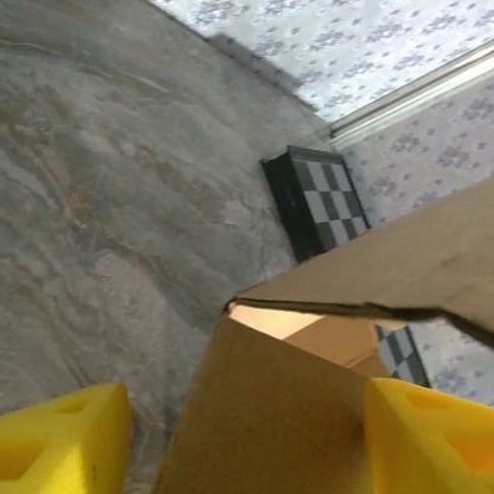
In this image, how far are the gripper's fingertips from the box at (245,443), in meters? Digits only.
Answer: 0.007
